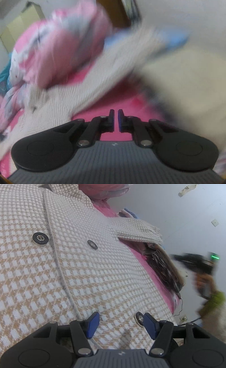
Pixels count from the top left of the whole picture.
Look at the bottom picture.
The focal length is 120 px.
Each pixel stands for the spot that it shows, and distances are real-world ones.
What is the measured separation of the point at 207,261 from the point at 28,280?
49.0 centimetres

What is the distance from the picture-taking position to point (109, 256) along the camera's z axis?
267mm

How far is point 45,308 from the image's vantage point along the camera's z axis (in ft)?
0.35

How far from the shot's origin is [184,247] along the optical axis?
134.0 cm

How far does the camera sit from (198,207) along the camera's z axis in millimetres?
1159

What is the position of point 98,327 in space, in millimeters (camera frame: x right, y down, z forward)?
(-17, 60, 137)

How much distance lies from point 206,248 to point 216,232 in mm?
283

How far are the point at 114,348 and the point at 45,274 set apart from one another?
0.12 m

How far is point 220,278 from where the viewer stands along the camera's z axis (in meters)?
1.12

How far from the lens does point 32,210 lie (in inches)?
6.71

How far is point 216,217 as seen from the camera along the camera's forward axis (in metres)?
1.04

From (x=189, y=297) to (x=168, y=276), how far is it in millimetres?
1115

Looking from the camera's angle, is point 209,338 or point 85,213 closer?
point 209,338

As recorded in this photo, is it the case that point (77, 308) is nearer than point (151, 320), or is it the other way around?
point (151, 320)

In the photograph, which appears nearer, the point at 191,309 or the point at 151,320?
the point at 151,320

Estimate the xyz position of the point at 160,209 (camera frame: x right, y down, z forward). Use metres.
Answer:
(0.624, -0.934, 1.431)

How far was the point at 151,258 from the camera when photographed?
61.4 cm
